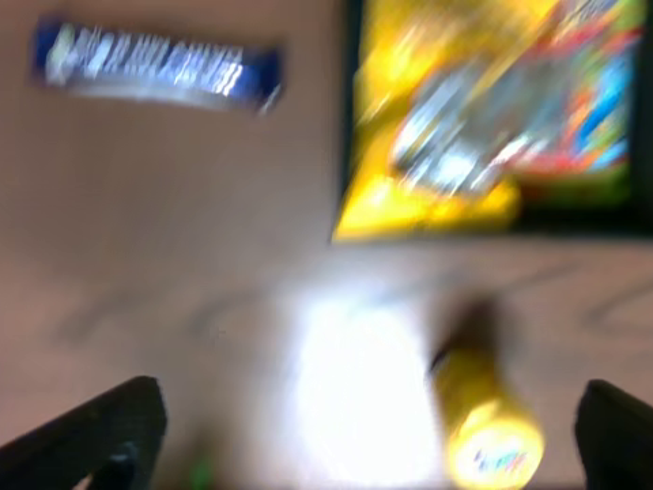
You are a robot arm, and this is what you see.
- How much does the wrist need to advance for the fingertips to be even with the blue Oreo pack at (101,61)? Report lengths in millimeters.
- Around 212 mm forward.
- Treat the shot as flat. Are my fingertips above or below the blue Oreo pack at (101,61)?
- The fingertips appear below the blue Oreo pack at (101,61) in the shot.
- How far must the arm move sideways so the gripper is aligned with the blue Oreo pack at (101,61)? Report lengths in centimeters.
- Probably 15.8 cm to the left.
